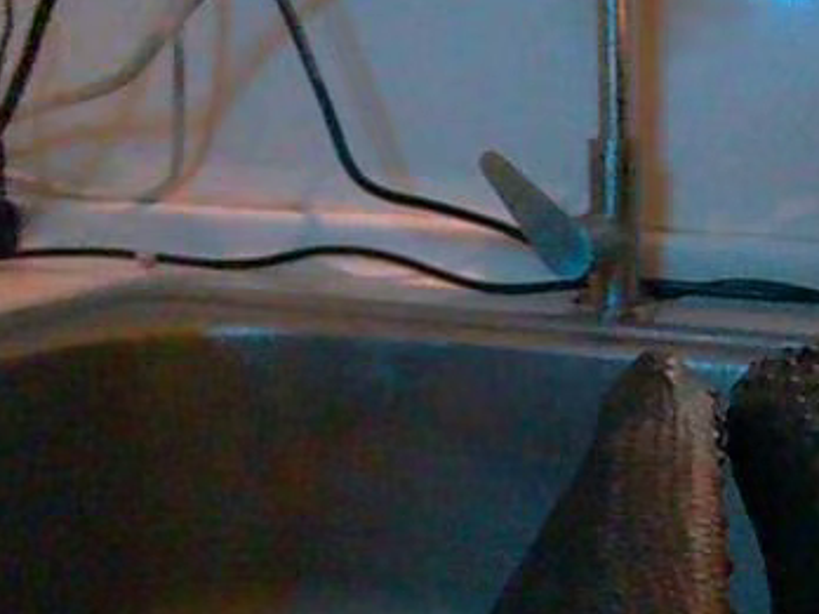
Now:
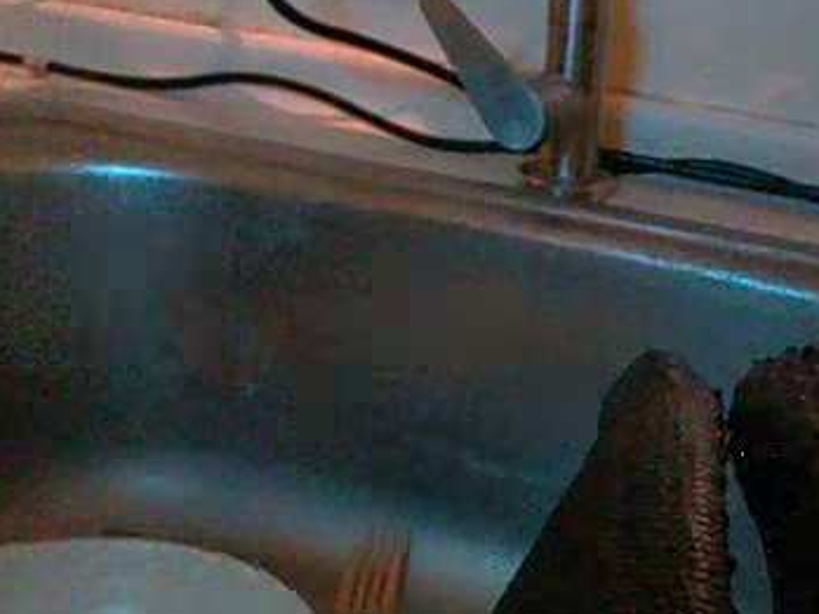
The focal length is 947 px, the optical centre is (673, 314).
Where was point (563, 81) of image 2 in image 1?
[605, 218]
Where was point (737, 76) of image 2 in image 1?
[757, 206]
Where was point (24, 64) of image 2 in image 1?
[136, 258]
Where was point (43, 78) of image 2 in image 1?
[151, 268]
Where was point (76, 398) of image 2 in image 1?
[183, 540]
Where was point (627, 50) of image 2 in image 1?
[658, 193]
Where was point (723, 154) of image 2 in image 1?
[751, 274]
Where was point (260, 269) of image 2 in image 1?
[347, 407]
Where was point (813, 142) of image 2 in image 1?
out of view
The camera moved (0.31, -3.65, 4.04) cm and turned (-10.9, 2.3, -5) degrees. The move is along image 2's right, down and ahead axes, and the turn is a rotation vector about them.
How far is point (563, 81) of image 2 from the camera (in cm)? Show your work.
In image 1: (605, 218)
Lens distortion: small
Corrected for the turn = (605, 218) rotated by (10.9, -2.3, 5) degrees = (580, 22)
Shift in y = 22 − 81 = -59 px
Pixels from centre = 22 − 314 = -292 px
Depth = (focal length × move down − pixels from centre × move ahead) / shift = (947 × (-3.65) − (-292) × 4.04) / (-59) = (-3456.55 − (-1179.68)) / (-59) = -2276.87 / (-59) = 38.6 cm
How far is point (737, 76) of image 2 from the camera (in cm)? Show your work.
In image 1: (757, 206)
Lens distortion: small
Corrected for the turn = (757, 206) rotated by (10.9, -2.3, 5) degrees = (739, 24)
Shift in y = 24 − 76 = -52 px
Pixels from centre = 24 − 314 = -290 px
Depth = (focal length × move down − pixels from centre × move ahead) / shift = (947 × (-3.65) − (-290) × 4.04) / (-52) = (-3456.55 − (-1171.6)) / (-52) = -2284.95 / (-52) = 43.9 cm
